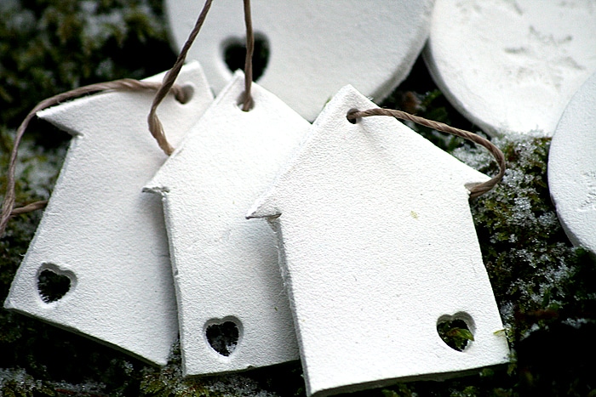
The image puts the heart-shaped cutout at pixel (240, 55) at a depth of 24.2 cm.
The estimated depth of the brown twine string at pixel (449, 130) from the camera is 18.8 cm.
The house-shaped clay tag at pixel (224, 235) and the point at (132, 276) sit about 2.5 cm from each other.
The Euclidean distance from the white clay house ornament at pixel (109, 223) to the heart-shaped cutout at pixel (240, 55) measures 7.1 cm.
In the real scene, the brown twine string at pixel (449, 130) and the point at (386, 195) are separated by 2.2 cm, point to point.
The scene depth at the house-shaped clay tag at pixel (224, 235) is 18.7 cm.
